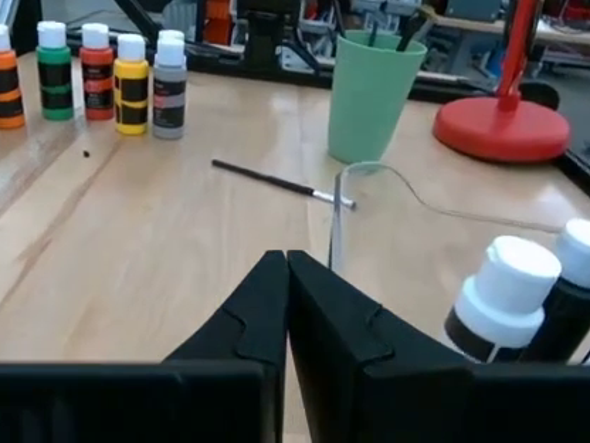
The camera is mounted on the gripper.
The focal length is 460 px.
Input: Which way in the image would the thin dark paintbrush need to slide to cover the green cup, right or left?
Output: Right
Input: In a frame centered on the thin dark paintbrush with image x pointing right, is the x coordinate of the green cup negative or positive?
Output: Positive
